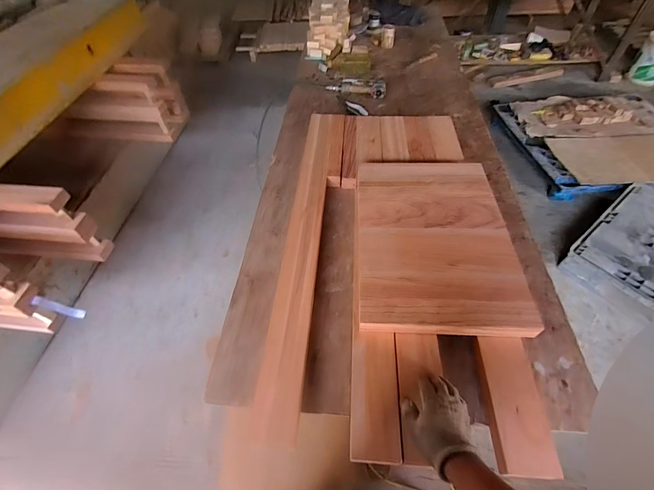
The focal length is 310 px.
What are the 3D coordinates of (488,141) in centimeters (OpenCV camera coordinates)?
(58.9, -37.9, 114.9)

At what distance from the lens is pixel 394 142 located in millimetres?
1119

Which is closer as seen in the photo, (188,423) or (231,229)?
(188,423)

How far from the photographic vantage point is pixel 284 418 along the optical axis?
2.028 ft

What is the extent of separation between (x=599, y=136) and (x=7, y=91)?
10.403 feet

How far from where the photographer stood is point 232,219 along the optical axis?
2092mm

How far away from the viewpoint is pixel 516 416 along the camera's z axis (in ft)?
1.95

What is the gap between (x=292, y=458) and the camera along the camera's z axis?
3.106 feet

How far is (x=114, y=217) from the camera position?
1846 millimetres

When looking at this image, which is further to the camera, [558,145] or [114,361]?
[558,145]

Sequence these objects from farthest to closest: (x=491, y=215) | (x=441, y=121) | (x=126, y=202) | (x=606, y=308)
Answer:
(x=126, y=202)
(x=606, y=308)
(x=441, y=121)
(x=491, y=215)

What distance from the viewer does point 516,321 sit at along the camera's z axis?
2.182 ft

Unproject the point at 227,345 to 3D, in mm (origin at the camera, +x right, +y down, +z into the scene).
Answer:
(-231, 235, 733)

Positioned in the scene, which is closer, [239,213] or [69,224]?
[69,224]

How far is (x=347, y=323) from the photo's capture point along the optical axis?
761 millimetres

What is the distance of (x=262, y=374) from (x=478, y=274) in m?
0.52

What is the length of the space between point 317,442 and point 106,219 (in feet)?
5.49

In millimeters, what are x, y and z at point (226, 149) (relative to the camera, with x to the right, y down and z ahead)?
(-710, -675, 2230)

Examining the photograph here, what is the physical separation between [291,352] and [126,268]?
4.930ft

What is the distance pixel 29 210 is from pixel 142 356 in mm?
780

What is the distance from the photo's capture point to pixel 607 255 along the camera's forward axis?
1.55m

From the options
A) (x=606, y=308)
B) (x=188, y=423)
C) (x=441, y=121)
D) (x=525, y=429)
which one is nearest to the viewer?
(x=525, y=429)

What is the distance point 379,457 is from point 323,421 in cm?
44.6
